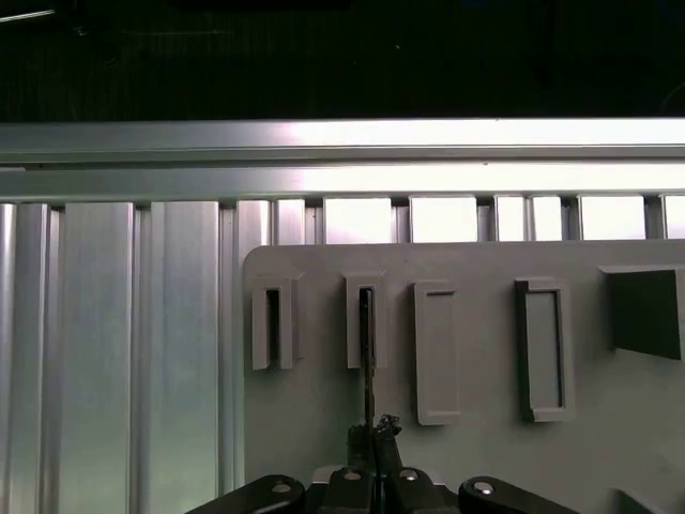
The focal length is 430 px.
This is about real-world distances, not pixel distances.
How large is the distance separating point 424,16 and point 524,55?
10.25 inches

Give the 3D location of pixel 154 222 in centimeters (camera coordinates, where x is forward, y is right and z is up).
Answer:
(19.2, -8.5, 1.8)

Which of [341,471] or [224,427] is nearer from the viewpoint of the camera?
[341,471]

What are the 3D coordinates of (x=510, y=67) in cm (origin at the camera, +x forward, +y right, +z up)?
(101.3, 40.7, 46.9)

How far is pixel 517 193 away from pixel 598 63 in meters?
1.088

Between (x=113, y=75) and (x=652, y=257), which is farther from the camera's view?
(x=113, y=75)

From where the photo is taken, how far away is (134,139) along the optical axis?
19.2 cm

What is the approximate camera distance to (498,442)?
0.184 meters

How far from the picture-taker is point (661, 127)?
19.8 centimetres

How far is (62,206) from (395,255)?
0.154m

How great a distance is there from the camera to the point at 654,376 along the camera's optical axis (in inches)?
7.33

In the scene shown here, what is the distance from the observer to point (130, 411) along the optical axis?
0.188 meters

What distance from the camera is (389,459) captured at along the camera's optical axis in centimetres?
12.8

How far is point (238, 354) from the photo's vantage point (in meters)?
0.189

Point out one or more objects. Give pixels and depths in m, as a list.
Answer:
- ram stick [367,354]: 0.169 m
- grey holder [482,331]: 0.186 m

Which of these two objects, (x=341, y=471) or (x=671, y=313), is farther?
(x=671, y=313)

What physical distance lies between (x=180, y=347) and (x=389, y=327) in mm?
93

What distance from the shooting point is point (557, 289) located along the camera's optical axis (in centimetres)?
17.6
